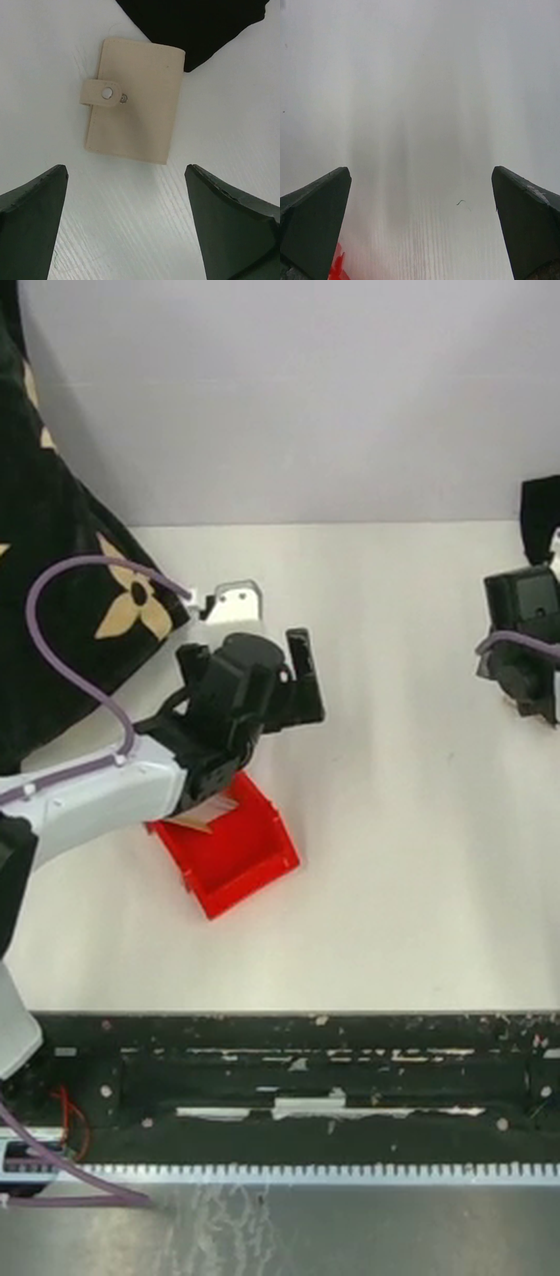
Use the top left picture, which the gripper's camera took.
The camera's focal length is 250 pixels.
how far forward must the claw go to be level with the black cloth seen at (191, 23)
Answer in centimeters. 14.9
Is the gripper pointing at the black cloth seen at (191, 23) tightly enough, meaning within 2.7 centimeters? no
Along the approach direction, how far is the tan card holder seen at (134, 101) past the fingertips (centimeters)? 8.8
